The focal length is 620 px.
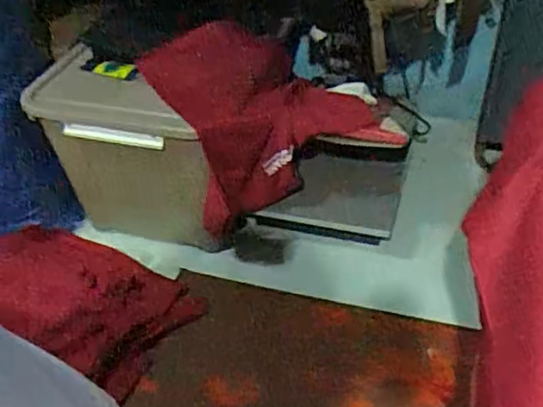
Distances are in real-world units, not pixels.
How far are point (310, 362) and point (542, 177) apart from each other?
2.554 ft

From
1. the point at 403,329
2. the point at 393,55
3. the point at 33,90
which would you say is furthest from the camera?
the point at 393,55

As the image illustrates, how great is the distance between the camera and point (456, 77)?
5.895ft

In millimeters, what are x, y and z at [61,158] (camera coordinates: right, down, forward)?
(-474, -102, 1427)

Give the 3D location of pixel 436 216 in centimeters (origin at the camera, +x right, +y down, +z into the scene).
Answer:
(39.1, 3.0, 145.7)

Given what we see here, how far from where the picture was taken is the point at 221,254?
5.081ft

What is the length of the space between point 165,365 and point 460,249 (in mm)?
730

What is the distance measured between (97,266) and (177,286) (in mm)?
184

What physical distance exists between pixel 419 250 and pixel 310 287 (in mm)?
286

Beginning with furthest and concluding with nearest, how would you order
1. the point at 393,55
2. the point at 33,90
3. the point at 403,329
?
1. the point at 393,55
2. the point at 33,90
3. the point at 403,329

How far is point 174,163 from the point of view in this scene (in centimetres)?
132.0

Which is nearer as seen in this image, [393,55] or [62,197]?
[62,197]

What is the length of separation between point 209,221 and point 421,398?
2.103 feet

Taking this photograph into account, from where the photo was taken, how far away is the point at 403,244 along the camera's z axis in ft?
4.93

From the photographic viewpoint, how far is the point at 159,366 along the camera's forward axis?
4.339 ft

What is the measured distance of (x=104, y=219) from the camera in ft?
5.04

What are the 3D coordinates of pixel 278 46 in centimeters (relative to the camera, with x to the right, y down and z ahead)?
(1.9, -38.6, 153.7)

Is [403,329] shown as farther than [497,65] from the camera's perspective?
No

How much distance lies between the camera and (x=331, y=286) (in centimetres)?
155.8

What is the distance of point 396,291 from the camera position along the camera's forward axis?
5.057ft

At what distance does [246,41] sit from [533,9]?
74.3cm

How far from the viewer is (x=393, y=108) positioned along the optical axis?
1355 millimetres
